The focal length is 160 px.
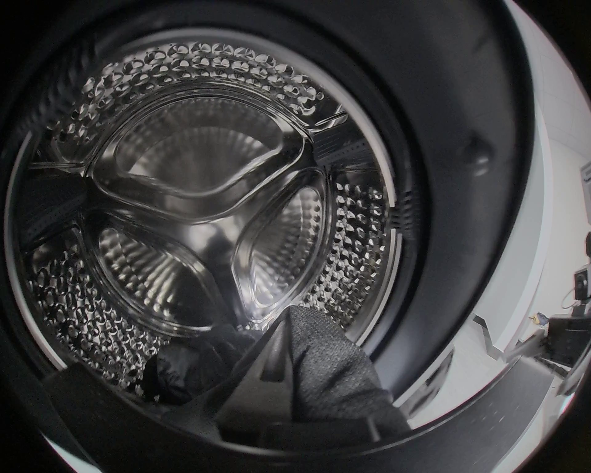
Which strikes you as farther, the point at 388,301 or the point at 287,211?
the point at 287,211

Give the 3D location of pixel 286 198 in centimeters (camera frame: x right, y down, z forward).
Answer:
(-1.6, -7.5, 31.0)

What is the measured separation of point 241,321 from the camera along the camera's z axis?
32.7cm

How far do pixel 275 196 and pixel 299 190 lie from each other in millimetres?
61

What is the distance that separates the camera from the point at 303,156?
0.297 meters

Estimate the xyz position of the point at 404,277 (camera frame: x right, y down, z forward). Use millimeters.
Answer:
(102, 38, 127)

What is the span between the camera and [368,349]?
5.68 inches

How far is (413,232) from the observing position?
10.3cm

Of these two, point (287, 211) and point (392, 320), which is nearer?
point (392, 320)

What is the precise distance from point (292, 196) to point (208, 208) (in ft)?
0.528

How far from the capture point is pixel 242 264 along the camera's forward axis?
11.46 inches

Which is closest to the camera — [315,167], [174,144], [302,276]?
[174,144]

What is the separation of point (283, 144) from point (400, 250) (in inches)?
10.49

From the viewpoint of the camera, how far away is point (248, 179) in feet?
0.837

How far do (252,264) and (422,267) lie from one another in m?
0.279

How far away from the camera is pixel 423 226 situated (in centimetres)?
9.4

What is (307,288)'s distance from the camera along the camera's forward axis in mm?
387
